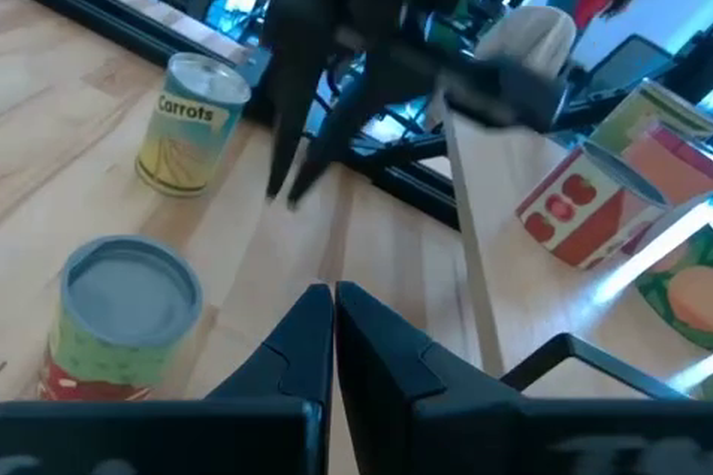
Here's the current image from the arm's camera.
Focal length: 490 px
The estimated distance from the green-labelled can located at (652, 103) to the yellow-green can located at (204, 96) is 0.346 metres.
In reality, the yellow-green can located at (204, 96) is 0.060 metres wide.
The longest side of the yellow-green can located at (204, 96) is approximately 0.116 metres.
